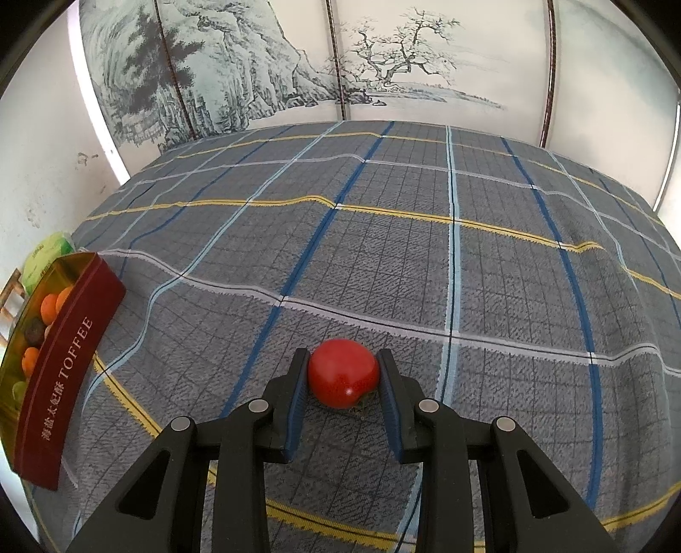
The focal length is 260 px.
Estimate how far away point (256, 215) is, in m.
0.236
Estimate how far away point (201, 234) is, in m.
0.230
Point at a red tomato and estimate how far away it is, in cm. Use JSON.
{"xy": [343, 379], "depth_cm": 10.0}
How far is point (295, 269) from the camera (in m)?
0.180
